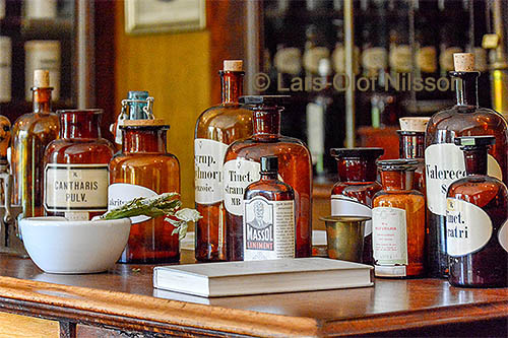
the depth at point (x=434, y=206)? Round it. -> 145 centimetres
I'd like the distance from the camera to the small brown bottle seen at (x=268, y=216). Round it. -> 145 centimetres
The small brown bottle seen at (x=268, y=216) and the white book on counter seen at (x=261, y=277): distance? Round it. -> 12 centimetres
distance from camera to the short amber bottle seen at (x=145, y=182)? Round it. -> 163 centimetres
